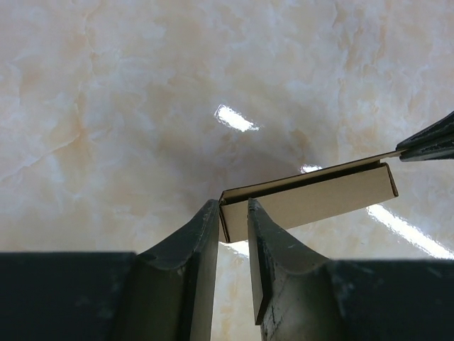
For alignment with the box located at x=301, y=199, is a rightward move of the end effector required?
yes

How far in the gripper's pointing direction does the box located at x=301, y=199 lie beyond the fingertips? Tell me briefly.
The axial distance from the jaws to the box located at x=301, y=199 is 2.5 cm.

